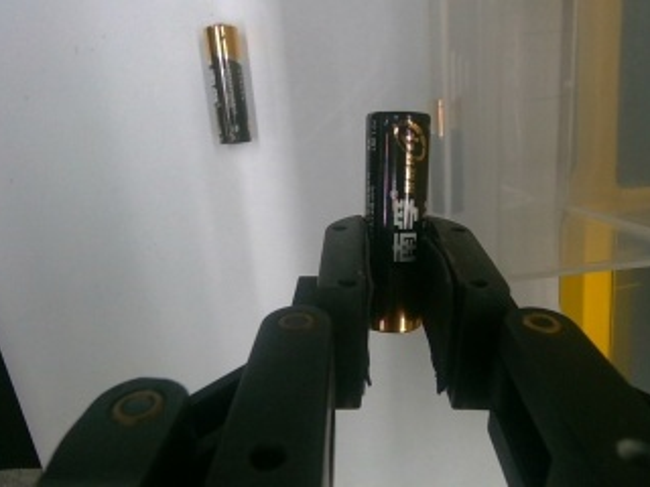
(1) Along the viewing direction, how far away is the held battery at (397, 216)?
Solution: 9.5 cm
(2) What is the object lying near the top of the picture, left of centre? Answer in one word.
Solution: Battery
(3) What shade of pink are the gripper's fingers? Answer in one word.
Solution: Black
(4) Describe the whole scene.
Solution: A black two-fingered gripper holds a black and gold battery above a white surface. Another black and gold battery lies on the surface to the upper left. On the right are a clear plastic container and something yellow.
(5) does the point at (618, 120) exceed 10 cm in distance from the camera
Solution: yep
